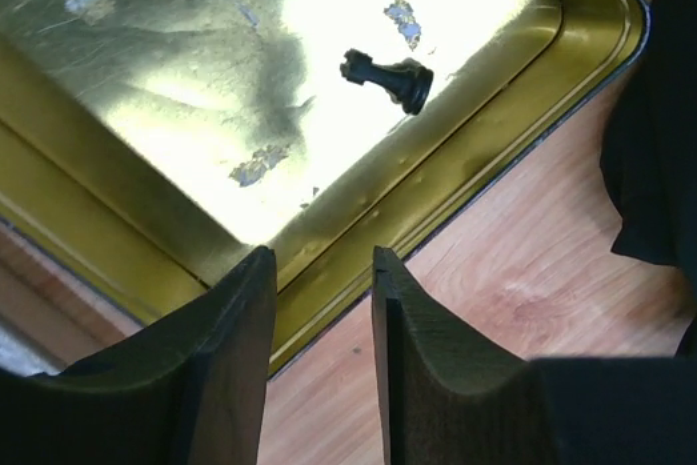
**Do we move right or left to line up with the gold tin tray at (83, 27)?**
left

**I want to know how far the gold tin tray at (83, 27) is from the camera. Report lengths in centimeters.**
18.6cm

